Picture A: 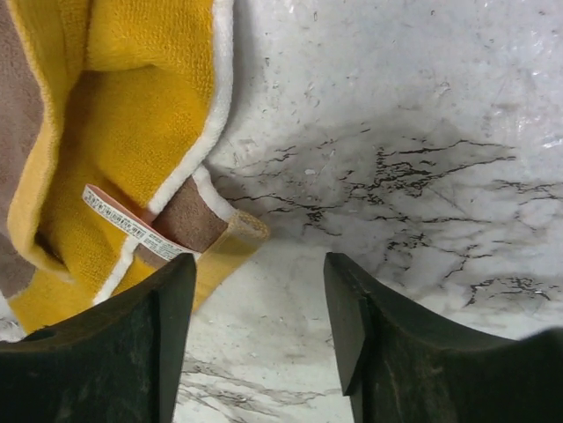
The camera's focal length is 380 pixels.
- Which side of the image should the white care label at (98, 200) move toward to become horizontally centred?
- right
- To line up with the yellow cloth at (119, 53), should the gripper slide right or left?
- left
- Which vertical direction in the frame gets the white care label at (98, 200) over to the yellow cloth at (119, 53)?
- up
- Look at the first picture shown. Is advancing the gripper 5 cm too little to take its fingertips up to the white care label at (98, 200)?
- no
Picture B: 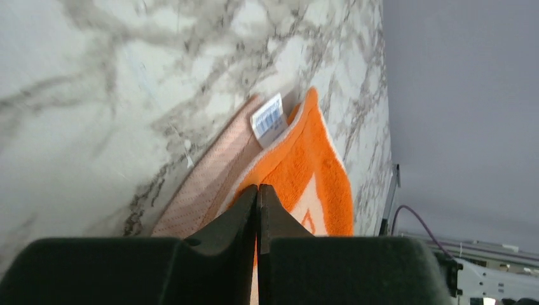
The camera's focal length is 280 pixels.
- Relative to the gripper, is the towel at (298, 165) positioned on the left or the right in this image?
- right
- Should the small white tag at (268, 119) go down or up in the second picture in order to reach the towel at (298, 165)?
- down
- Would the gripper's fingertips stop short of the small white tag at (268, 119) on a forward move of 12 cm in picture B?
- no
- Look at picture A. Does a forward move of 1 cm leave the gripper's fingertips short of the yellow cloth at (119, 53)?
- yes
